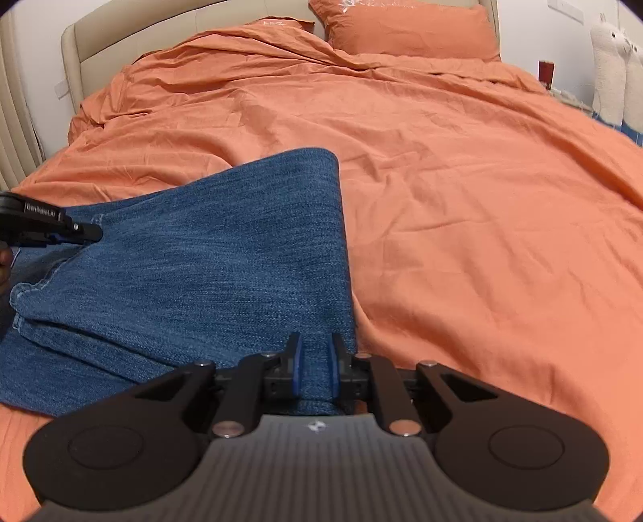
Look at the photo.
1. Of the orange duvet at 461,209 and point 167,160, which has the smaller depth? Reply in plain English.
Between point 167,160 and the orange duvet at 461,209, the nearer to the camera turns out to be the orange duvet at 461,209.
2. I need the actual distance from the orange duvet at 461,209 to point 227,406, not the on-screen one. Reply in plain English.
Point 227,406 lies at a distance from the orange duvet at 461,209 of about 20.5 cm.
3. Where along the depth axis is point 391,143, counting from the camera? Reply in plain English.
From where the picture was taken, point 391,143 is about 28.9 cm away.
